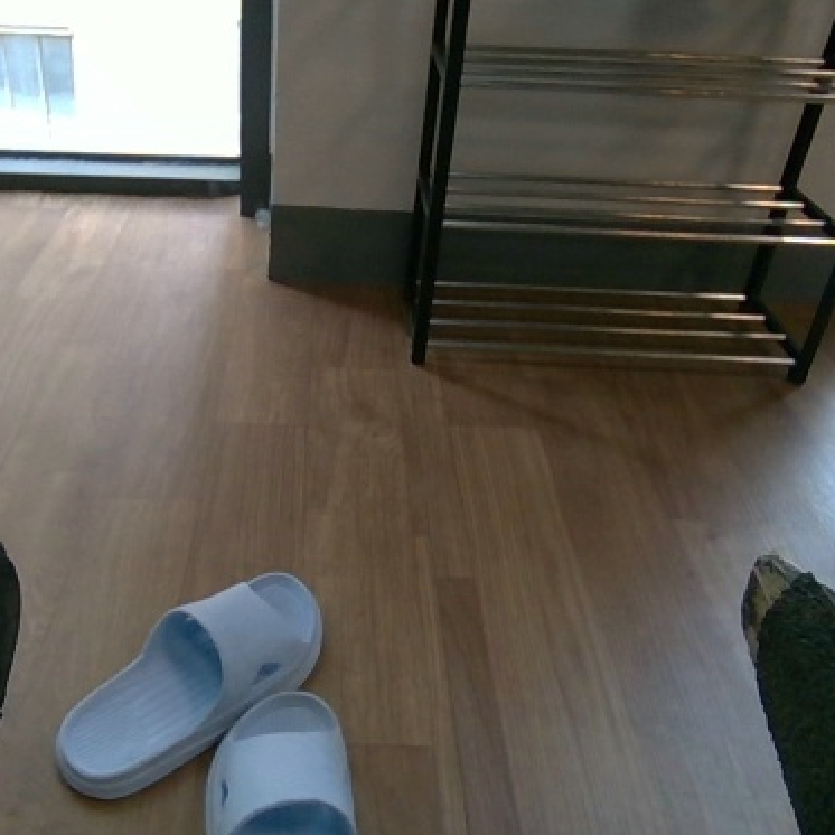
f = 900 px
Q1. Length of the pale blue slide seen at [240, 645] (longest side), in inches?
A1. Roughly 8.9 inches at its longest.

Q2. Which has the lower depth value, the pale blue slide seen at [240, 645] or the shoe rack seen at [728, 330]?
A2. Pretty sure it's the pale blue slide.

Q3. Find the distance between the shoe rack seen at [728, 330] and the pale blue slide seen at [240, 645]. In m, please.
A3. Looks like 0.809 metres.

